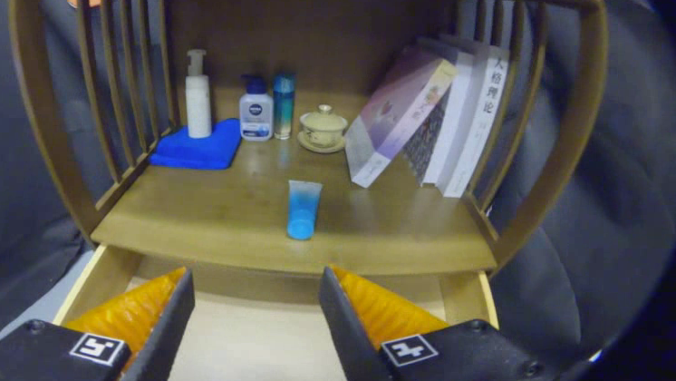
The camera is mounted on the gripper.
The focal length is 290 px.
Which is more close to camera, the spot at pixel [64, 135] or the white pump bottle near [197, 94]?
the spot at pixel [64, 135]
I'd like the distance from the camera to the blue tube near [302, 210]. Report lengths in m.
around 0.334 metres
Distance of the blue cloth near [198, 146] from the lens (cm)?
around 41.8 centimetres
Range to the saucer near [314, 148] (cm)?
around 48.5 centimetres
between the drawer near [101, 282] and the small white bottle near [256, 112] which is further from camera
the small white bottle
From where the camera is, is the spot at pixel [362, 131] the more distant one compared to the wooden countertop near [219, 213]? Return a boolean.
true
